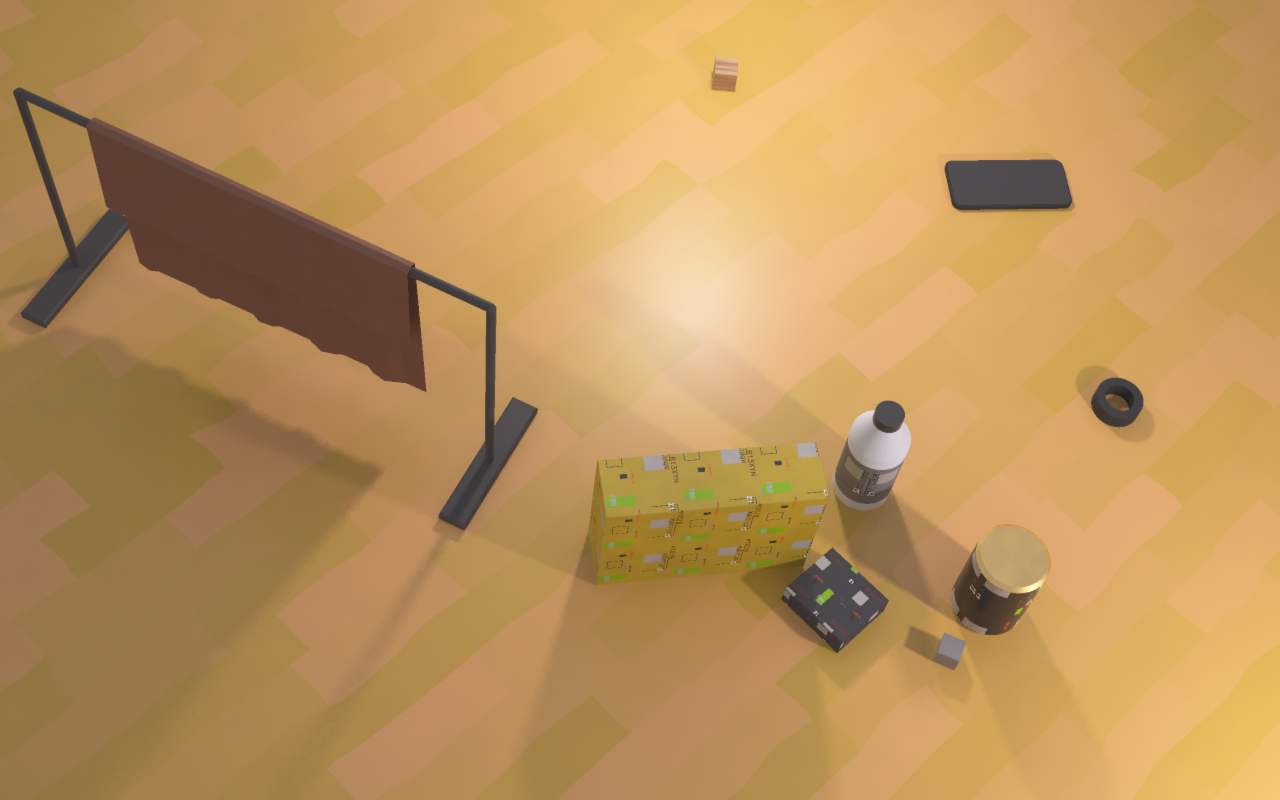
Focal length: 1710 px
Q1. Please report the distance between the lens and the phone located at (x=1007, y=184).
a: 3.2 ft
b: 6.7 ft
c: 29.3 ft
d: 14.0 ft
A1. b

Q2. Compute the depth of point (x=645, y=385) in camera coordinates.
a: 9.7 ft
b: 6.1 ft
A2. b

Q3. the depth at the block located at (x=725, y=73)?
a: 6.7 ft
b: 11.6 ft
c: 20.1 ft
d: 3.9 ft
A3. a

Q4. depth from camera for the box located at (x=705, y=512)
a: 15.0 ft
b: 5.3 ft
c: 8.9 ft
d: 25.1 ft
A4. b

